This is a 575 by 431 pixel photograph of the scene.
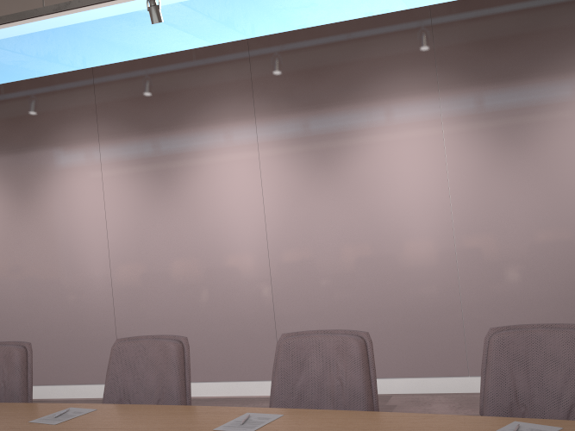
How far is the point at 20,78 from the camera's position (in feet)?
25.1

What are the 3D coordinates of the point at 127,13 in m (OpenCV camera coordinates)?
(-1.53, -1.93, 7.24)

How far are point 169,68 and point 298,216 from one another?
1778 mm

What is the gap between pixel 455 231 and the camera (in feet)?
19.6

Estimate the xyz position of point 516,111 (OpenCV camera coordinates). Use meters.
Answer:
(1.74, -0.79, 5.78)

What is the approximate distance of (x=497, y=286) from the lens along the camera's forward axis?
587 cm

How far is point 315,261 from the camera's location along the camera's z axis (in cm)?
635

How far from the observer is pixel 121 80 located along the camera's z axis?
272 inches

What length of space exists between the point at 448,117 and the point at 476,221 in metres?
0.83

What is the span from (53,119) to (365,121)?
2999mm

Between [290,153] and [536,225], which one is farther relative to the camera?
[290,153]

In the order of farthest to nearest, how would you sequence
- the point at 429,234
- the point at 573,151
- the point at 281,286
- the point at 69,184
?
the point at 69,184
the point at 281,286
the point at 429,234
the point at 573,151

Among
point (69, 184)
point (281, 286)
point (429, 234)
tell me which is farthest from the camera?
point (69, 184)

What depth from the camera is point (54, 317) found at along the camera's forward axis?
7.22 meters

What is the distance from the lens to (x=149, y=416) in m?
3.11

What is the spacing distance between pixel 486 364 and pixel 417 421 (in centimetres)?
66

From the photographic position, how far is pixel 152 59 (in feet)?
22.3

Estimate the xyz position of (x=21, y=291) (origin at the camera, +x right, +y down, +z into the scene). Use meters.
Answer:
(-2.55, 0.73, 7.34)

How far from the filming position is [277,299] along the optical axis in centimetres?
647

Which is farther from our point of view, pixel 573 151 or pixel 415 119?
pixel 415 119

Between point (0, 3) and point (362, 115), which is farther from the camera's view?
point (0, 3)

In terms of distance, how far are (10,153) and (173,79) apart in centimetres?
187

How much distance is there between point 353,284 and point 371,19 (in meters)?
2.15
